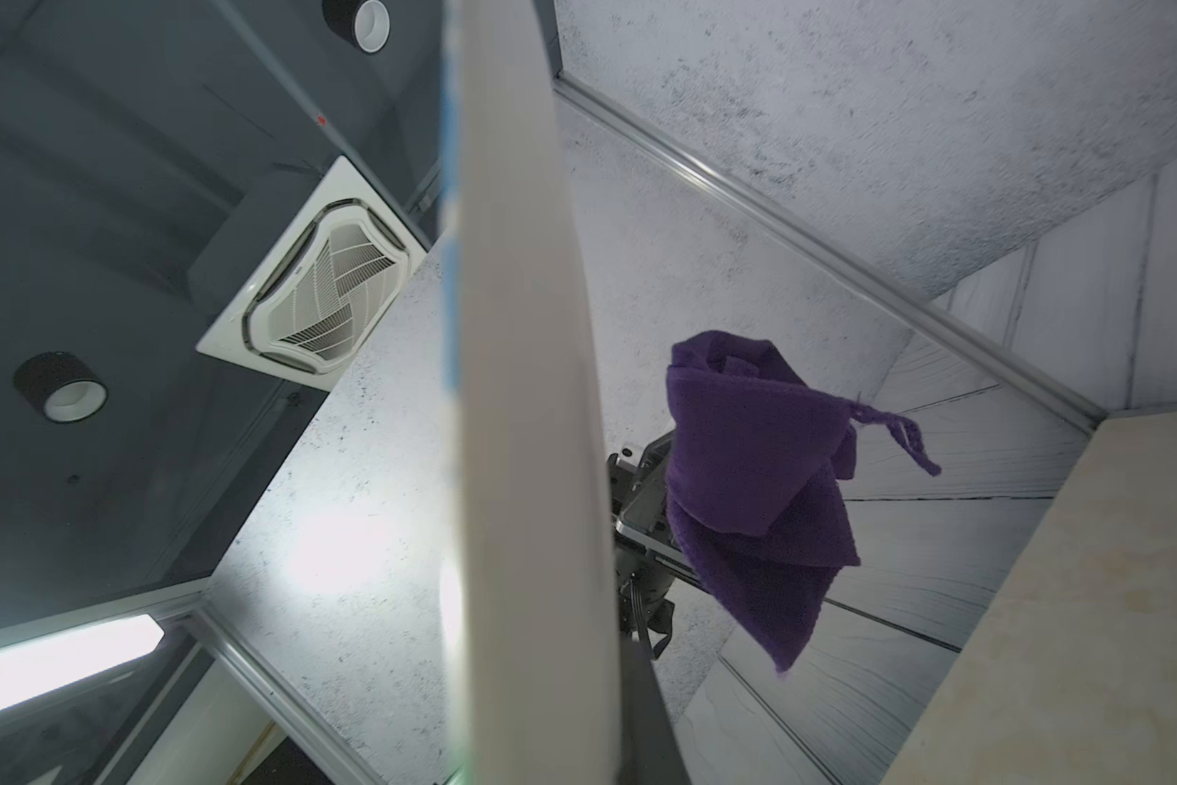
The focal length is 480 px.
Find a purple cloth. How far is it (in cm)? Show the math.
Pixel: (765, 444)
Edge pixels: (671, 413), (857, 554)
Span in pixels = √((857 − 671)² + (554 − 413)²) = 233 px
Actual span ≈ 11.7 cm
Depth = focal length × actual span ÷ span in pixels = 480 × 11.7 ÷ 233 = 24.1 cm
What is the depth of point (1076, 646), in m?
0.481
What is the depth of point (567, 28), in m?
0.681
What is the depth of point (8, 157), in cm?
142.5
